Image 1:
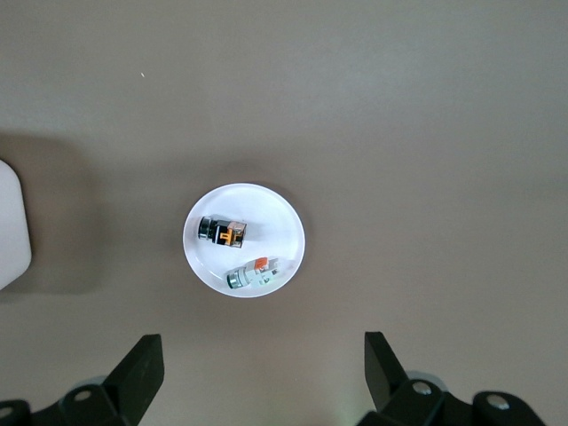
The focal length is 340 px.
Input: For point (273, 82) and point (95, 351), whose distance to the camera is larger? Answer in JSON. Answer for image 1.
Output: {"result": "point (95, 351)"}
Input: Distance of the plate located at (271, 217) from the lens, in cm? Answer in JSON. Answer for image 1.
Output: {"result_cm": 52.7}
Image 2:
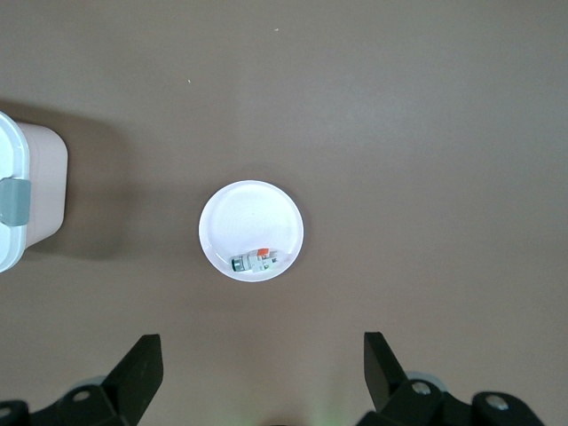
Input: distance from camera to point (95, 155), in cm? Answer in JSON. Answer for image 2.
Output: {"result_cm": 60.5}
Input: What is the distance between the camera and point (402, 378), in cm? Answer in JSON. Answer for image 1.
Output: {"result_cm": 11.4}
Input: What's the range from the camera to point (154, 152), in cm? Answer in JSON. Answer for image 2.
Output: {"result_cm": 60.4}
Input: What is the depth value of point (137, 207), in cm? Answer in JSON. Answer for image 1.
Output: {"result_cm": 53.0}
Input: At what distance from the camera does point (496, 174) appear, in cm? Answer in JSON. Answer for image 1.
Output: {"result_cm": 50.8}
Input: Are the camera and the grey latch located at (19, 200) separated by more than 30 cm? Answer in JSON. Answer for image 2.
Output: {"result": true}
